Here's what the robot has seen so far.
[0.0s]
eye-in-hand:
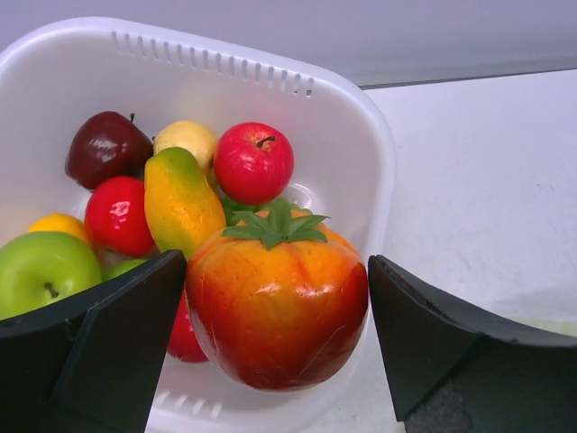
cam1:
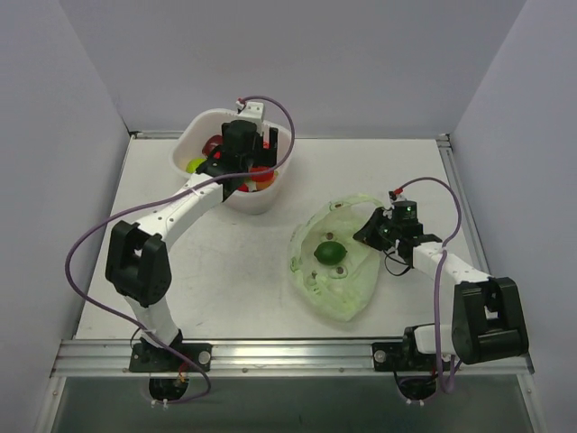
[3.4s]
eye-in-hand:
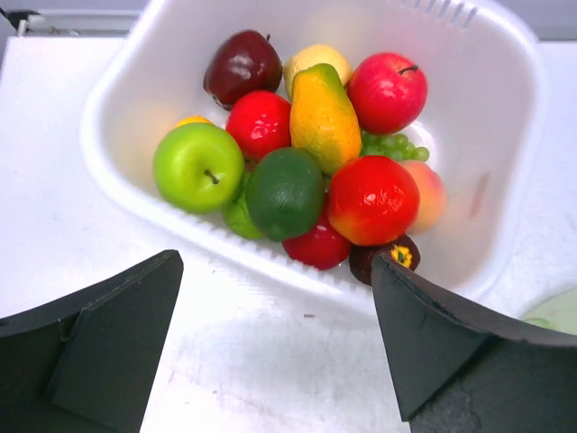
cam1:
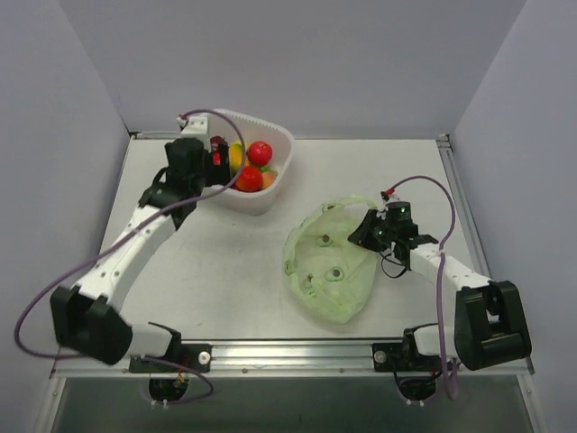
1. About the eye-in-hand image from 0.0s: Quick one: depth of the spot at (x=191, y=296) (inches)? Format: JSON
{"estimate_in": 5.4}
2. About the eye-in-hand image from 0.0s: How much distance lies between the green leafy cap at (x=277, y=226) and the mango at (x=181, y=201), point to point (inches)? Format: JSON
{"estimate_in": 7.0}
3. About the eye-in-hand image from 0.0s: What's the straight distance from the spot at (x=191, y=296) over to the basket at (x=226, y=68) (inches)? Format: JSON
{"estimate_in": 9.5}
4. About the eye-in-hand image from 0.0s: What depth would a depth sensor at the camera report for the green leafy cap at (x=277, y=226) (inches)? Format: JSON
{"estimate_in": 5.6}
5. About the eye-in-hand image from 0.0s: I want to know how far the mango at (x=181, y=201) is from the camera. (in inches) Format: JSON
{"estimate_in": 11.7}
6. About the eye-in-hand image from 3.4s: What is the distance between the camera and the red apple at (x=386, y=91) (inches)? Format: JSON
{"estimate_in": 13.4}
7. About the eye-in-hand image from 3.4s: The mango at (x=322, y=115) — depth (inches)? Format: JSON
{"estimate_in": 12.4}
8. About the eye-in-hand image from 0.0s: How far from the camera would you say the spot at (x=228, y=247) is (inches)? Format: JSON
{"estimate_in": 5.3}
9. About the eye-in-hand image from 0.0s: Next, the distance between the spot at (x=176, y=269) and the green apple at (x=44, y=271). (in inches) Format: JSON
{"estimate_in": 7.3}
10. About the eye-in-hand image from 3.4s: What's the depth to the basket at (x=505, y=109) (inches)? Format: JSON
{"estimate_in": 12.3}
